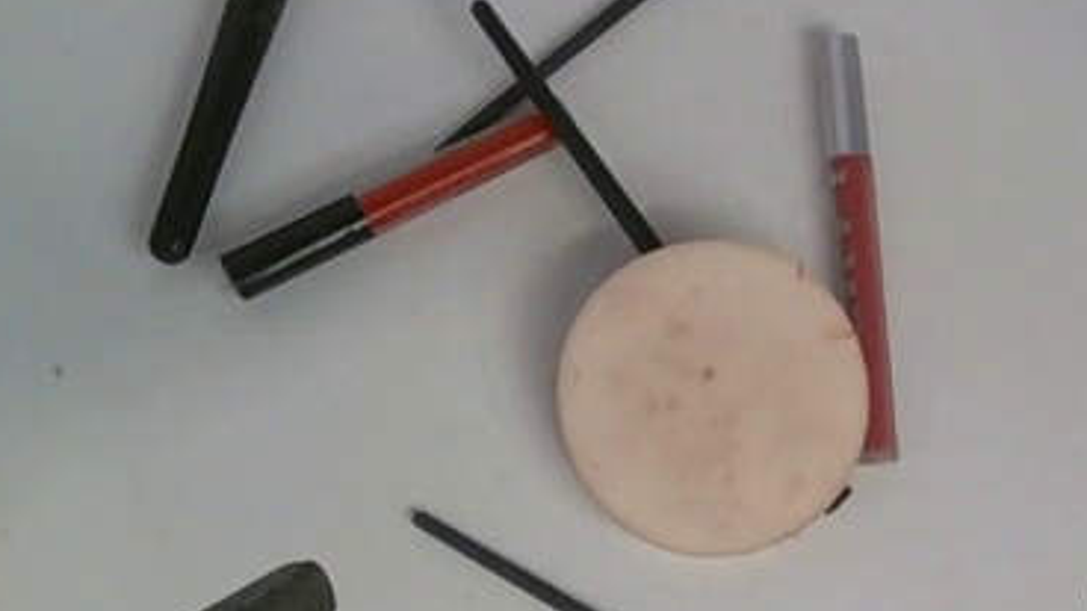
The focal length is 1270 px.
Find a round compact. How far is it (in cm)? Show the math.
Position in the image: (713, 367)
Edge pixels: (713, 243), (713, 556)
Span in the image = 556 − 243 = 313 px
Actual span ≈ 8.6 cm
Depth = focal length × actual span ÷ span in the image = 1270 × 8.6 ÷ 313 = 34.9 cm
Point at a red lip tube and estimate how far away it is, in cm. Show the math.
Position in the image: (843, 72)
Edge pixels: (837, 33), (882, 461)
Span in the image = √((882 − 837)² + (461 − 33)²) = 430 px
Actual span ≈ 13.4 cm
Depth = focal length × actual span ÷ span in the image = 1270 × 13.4 ÷ 430 = 39.6 cm
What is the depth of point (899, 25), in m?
0.41
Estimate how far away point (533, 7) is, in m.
0.38
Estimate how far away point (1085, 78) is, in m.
0.43
